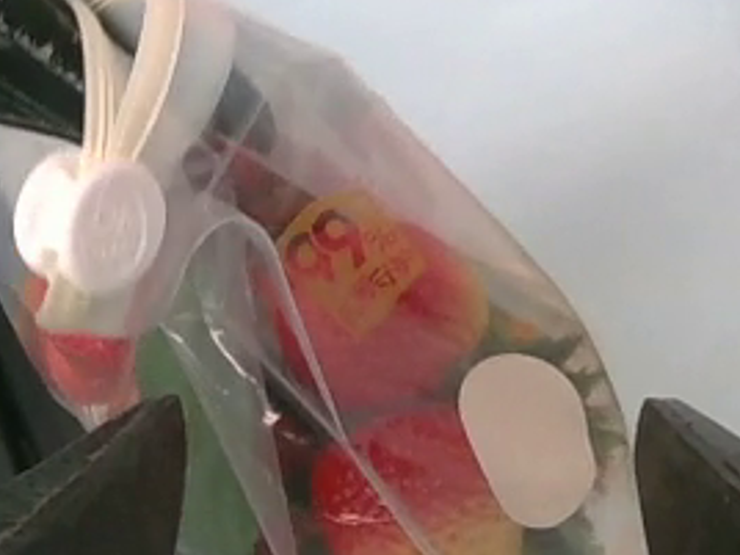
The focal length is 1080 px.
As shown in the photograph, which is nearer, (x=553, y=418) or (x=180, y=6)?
(x=180, y=6)

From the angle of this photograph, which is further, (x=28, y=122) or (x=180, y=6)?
(x=28, y=122)

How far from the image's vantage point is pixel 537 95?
492 mm

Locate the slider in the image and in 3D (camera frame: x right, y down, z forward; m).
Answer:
(86, 225), at (-0.031, -0.006, 0.121)

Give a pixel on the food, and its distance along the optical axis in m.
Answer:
(415,506), 0.167 m

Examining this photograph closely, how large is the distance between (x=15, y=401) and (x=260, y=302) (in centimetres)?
33.6

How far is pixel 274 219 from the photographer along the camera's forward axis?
143mm

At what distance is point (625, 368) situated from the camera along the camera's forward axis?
43.7 centimetres

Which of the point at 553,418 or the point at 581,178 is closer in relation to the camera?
the point at 553,418

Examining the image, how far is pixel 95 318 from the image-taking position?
126 mm

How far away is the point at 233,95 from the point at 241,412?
0.048 metres

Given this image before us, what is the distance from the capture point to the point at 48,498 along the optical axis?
98mm

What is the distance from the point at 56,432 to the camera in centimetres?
44.3

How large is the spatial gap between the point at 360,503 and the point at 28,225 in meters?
0.069

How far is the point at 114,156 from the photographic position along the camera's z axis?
12.4 cm

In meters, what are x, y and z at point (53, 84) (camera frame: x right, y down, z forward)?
(-0.046, -0.028, 0.158)

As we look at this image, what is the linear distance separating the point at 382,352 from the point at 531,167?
1.097ft

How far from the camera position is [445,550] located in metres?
0.174

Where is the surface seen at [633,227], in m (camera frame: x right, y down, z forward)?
(0.114, -0.022, 0.461)
